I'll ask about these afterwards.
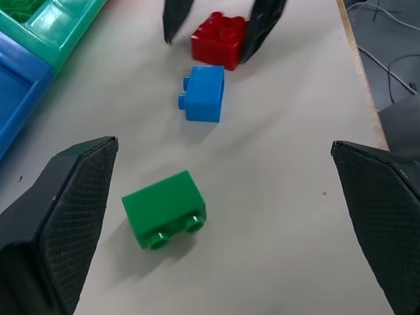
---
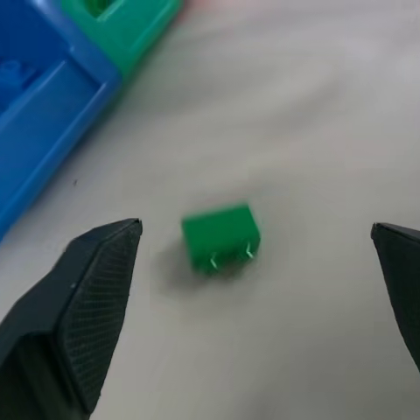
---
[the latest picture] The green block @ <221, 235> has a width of 3 cm.
